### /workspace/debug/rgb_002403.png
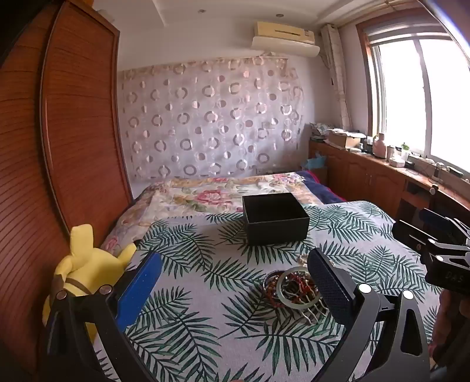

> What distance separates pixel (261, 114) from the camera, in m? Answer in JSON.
{"estimate_m": 2.02}
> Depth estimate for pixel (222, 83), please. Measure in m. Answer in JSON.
{"estimate_m": 1.82}
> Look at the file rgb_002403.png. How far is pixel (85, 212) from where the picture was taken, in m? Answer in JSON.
{"estimate_m": 0.70}
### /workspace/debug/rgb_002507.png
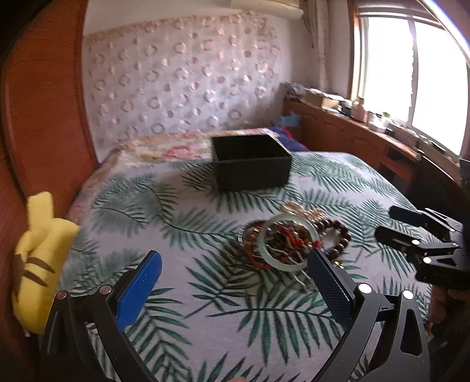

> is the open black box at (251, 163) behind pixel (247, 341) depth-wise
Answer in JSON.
{"estimate": true}
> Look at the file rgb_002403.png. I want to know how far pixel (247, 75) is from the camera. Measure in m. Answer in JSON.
{"estimate_m": 1.80}
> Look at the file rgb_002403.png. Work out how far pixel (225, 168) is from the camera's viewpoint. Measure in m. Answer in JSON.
{"estimate_m": 2.26}
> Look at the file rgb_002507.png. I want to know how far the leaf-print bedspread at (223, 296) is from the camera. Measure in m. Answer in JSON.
{"estimate_m": 0.16}
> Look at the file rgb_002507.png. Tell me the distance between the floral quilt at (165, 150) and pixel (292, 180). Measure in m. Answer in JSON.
{"estimate_m": 1.08}
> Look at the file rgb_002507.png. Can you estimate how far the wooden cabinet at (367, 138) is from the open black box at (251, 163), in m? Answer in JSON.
{"estimate_m": 1.38}
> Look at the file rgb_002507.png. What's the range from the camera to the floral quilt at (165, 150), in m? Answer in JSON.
{"estimate_m": 1.18}
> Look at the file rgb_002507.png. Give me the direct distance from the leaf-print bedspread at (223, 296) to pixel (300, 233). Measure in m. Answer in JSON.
{"estimate_m": 0.11}
